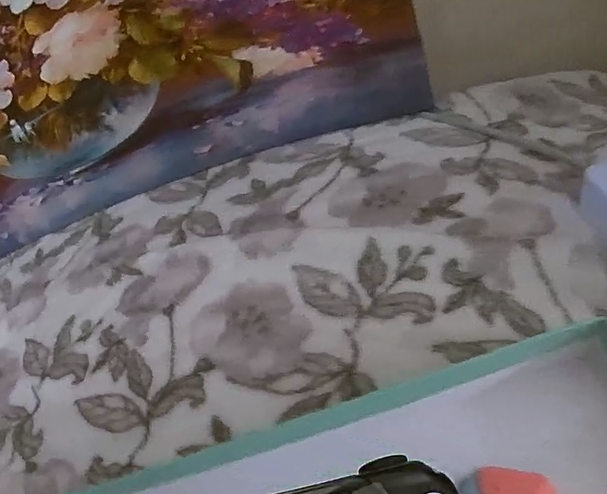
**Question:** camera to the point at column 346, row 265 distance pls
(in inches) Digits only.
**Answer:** 10.9

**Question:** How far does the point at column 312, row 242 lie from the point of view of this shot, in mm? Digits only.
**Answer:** 296

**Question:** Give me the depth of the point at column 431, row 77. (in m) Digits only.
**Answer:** 0.411

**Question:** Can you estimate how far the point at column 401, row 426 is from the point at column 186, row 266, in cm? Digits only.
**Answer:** 18.4

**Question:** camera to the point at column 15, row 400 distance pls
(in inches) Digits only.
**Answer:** 11.2

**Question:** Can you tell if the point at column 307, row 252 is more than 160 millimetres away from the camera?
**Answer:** Yes.

